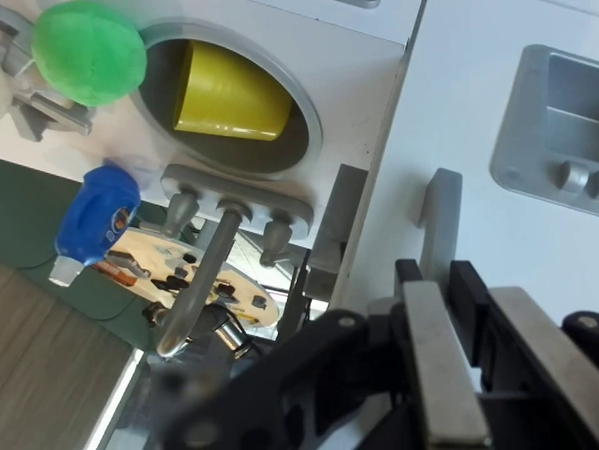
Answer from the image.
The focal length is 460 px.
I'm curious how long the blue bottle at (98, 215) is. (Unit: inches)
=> Around 5.2 in.
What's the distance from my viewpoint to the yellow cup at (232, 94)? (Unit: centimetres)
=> Around 34.8 cm.
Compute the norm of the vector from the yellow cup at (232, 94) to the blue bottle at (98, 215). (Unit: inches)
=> Around 8.7 in.
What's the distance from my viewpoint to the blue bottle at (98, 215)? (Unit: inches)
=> Around 18.2 in.
